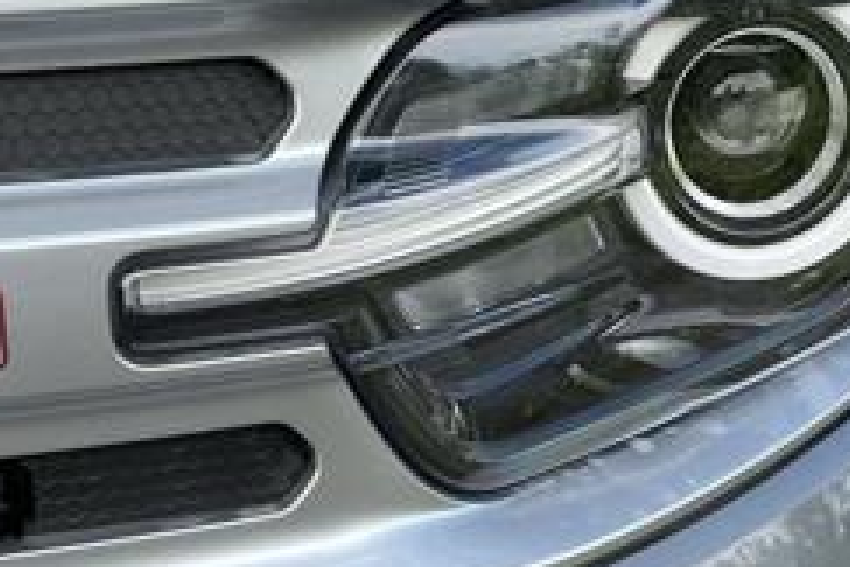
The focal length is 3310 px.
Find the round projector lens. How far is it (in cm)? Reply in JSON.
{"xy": [757, 131], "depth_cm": 166.4}
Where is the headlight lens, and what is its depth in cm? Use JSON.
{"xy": [624, 194], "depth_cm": 162.9}
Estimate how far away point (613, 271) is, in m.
1.637
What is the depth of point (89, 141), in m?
1.483
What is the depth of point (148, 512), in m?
1.529
